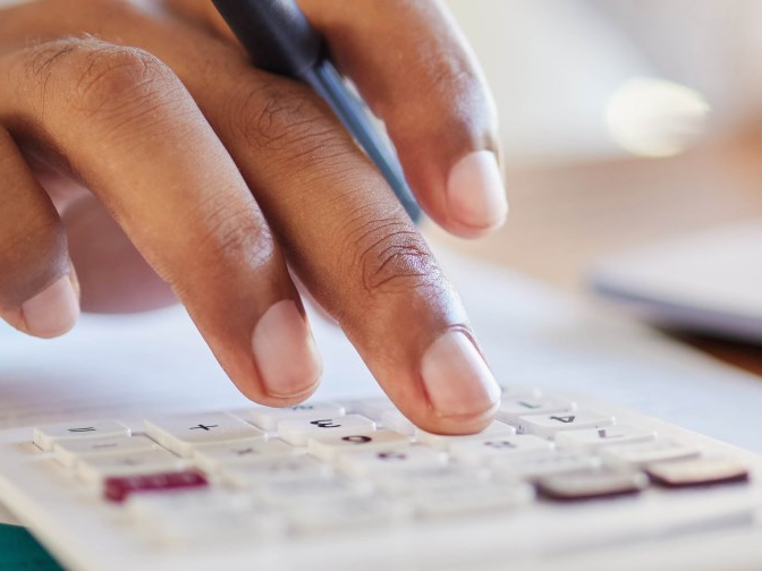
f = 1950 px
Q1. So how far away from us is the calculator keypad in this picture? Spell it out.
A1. twenty-three centimetres

